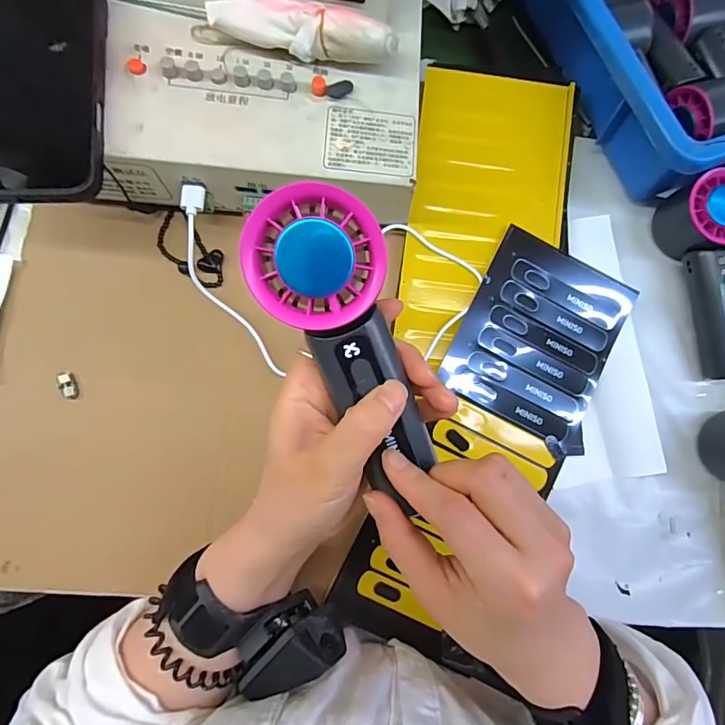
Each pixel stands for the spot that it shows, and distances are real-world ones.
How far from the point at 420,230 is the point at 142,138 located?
224 millimetres

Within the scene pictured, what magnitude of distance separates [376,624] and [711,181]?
40.6 centimetres

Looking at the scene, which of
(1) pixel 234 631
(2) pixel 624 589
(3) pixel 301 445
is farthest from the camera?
(2) pixel 624 589

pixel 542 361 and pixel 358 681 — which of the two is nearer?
pixel 358 681

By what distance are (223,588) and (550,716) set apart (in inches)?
6.95

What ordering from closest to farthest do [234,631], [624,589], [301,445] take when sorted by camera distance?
1. [301,445]
2. [234,631]
3. [624,589]

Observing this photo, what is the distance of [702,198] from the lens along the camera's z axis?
33.3 centimetres

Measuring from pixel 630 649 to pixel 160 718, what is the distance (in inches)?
10.71

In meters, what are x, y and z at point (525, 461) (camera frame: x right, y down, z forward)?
(0.121, 0.072, 0.327)

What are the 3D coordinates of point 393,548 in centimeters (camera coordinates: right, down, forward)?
(1.6, 8.5, 20.9)

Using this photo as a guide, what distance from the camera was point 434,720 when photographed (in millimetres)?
240

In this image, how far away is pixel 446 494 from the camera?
19.4 cm

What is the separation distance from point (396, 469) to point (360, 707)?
132mm

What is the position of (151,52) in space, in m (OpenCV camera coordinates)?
(-0.146, -0.220, 0.353)

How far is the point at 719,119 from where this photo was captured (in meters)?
0.328

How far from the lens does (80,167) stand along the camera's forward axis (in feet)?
1.234

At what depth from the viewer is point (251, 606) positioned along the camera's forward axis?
25.1 centimetres

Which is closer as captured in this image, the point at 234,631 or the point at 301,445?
the point at 301,445

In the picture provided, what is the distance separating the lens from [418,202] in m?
0.363

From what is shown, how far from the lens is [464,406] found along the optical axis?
1.090 ft

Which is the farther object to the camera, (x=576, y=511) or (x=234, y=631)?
(x=576, y=511)

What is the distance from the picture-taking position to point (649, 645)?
0.884ft

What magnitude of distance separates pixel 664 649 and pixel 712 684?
536mm
